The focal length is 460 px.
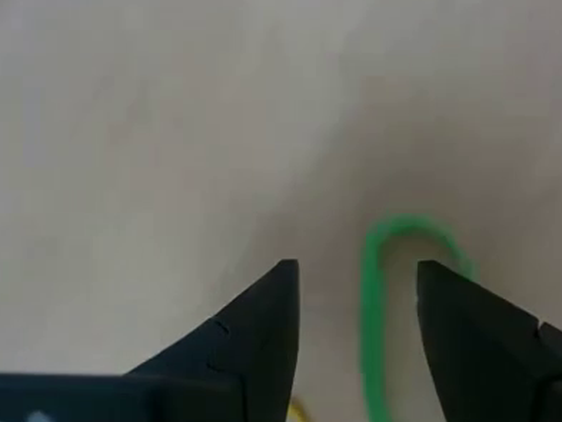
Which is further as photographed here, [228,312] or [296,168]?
[296,168]

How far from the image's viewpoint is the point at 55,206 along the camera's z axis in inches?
5.16

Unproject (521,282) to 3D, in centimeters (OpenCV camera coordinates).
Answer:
(5.8, 1.7, 10.9)

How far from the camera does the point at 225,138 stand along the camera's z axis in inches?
4.70

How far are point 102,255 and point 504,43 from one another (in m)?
0.12

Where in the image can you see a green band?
(379,313)

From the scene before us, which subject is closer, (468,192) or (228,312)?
(228,312)

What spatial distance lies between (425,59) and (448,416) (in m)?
0.08

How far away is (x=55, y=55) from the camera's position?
0.413ft

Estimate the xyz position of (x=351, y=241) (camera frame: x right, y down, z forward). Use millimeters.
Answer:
(18, 7, 116)

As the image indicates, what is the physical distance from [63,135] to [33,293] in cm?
4.6

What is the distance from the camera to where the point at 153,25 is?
120 mm

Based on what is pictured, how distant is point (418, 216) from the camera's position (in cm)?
11.2

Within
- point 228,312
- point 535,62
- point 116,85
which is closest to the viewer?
point 228,312

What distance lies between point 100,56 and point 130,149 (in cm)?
2.6

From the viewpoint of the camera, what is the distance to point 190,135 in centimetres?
12.1

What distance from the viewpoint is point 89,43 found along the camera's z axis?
4.86 inches

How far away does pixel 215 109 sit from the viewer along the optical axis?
11.9cm
